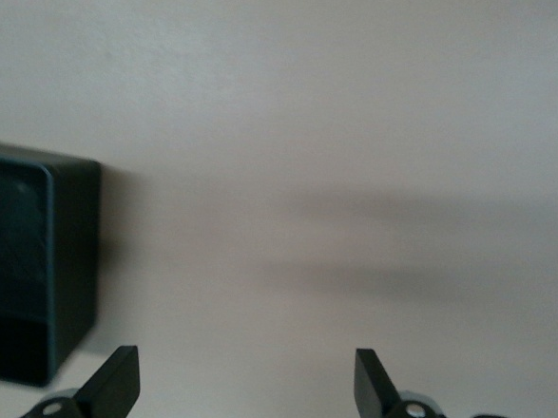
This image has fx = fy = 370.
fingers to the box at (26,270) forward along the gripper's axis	291 mm
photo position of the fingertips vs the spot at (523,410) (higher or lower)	Higher
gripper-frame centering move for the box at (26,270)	Left 297 mm, down 32 mm
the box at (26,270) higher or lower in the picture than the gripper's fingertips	Higher
